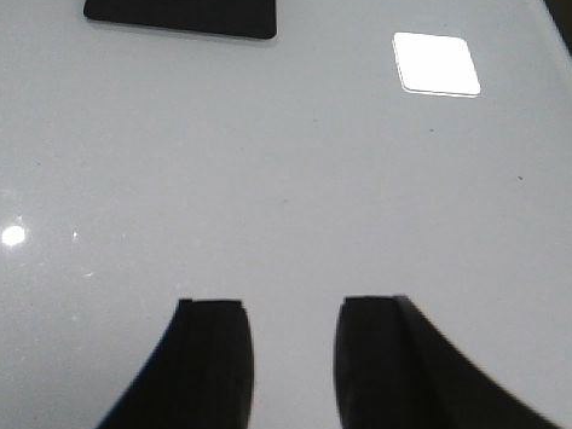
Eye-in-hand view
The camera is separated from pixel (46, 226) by 38.4cm.
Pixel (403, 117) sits 48.9cm from the camera.
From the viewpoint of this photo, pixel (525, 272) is 42.5cm away.
